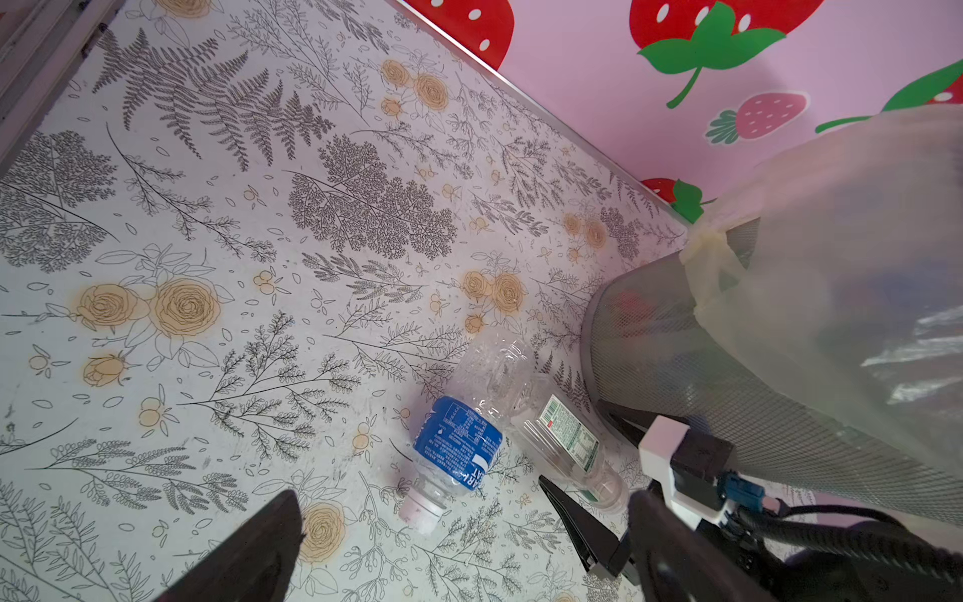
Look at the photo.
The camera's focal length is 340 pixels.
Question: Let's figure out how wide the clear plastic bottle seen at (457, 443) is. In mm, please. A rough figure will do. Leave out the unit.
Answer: 61

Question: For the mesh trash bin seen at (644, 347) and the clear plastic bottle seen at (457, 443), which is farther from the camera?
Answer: mesh trash bin

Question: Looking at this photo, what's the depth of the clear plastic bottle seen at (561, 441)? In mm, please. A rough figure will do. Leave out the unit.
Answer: 300

